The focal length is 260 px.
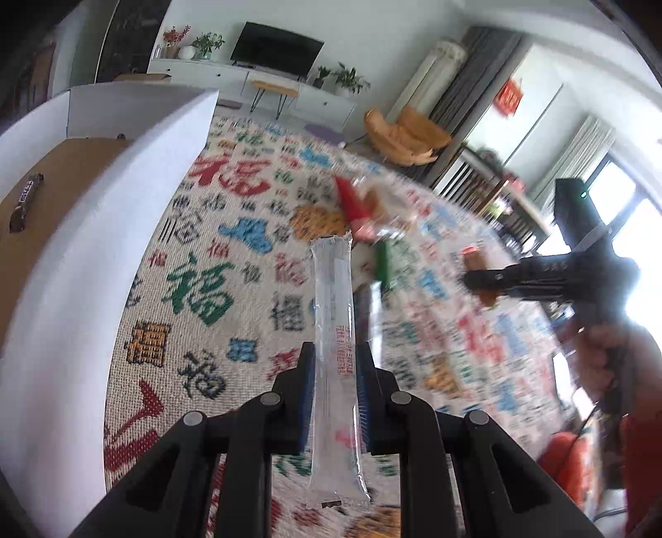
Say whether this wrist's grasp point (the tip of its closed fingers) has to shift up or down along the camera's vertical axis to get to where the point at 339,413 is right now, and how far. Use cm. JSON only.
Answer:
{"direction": "down", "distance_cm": 2.1}

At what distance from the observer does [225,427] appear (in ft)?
0.220

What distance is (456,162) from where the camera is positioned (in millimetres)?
2133

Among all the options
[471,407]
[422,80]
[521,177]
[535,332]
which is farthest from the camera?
[521,177]

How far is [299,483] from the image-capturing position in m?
0.136

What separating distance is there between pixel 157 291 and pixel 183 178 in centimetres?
17.6

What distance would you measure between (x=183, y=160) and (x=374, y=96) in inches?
114.52

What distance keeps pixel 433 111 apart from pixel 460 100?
0.372 m

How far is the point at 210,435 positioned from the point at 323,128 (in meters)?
2.826

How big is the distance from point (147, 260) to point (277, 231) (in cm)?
14.7

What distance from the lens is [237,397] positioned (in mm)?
158

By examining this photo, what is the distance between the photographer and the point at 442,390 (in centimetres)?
24.3

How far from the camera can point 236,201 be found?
0.285 metres

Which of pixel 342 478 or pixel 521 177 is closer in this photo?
pixel 342 478

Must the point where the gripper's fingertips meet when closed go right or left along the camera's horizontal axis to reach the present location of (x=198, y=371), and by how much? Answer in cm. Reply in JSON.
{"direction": "left", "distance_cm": 9.7}

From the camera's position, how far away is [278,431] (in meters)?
0.067

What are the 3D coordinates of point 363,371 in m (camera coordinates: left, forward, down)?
(-0.011, 0.095, 0.034)

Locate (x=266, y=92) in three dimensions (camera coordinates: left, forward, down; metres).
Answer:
(0.672, 1.937, -1.895)

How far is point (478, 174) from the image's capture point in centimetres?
193.2

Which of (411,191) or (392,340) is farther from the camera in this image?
(411,191)

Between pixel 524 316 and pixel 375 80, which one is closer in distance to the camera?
pixel 524 316

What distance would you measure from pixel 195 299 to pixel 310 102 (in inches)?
106.82

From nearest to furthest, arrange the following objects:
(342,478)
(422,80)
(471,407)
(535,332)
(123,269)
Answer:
(342,478)
(123,269)
(471,407)
(535,332)
(422,80)

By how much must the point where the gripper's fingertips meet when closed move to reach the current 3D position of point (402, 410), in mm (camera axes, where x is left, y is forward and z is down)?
(-21, -60, 4)

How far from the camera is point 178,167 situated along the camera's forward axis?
0.224 metres

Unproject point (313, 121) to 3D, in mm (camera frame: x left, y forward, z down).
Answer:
(224, 2303, -1732)

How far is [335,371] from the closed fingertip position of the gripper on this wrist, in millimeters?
18
